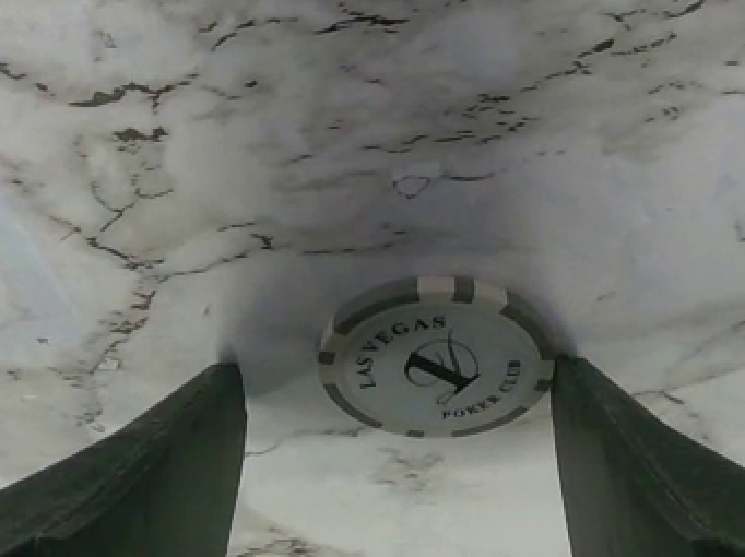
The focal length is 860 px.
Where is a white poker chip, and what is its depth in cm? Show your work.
Pixel: (424, 357)
Opposite edges: (320, 357), (553, 357)
Span in the image = 553 - 320 = 233 px
Physical span ~ 4.0 cm
Depth = focal length * physical span / span in the image = 860 * 4.0 / 233 = 14.8 cm
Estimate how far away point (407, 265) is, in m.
0.132
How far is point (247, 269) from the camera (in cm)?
13.2
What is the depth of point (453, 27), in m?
0.104
